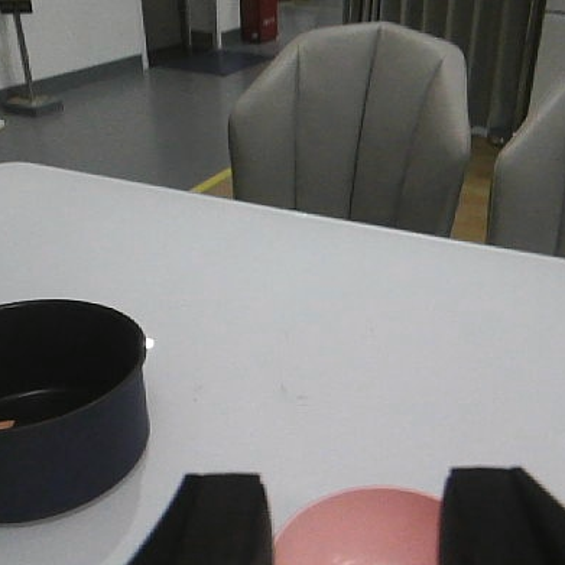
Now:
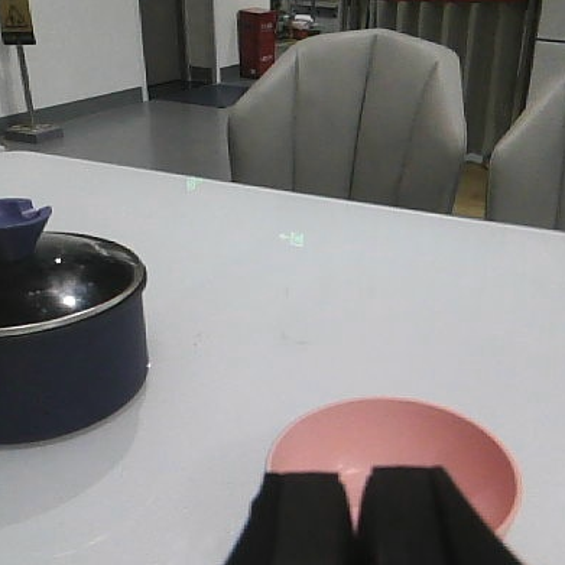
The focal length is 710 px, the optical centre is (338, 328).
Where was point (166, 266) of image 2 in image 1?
[167, 306]
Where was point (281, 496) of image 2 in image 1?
on the gripper
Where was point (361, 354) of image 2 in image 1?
[361, 410]
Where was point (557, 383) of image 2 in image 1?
[554, 444]
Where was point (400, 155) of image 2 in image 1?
[403, 156]
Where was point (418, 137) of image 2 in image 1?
[421, 140]
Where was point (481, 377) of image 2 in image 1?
[480, 437]
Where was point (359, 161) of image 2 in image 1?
[361, 160]
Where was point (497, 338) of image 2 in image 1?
[496, 390]
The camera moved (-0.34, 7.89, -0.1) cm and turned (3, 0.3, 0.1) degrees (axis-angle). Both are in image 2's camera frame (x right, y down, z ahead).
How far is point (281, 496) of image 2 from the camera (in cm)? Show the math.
Same point in image 1: it moves with the camera, so can't triangulate
Depth by eye ≈ 10.1 cm
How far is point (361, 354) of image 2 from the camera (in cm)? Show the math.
Same point in image 1: (361, 410)
Lens distortion: small
Without the rotation = (361, 410) rotated by (-3, -0.3, -0.1) degrees = (358, 448)
Disparity in y = 448 - 354 = 94 px
Pixels from centre = 448 - 328 = 120 px
Depth = (focal length · move down - pixels from centre · move ahead) / disparity = (710 · 7.89 - 120 · (-0.1)) / 94 = (5601.9 - (-12)) / 94 = 5613.9 / 94 = 59.7 cm
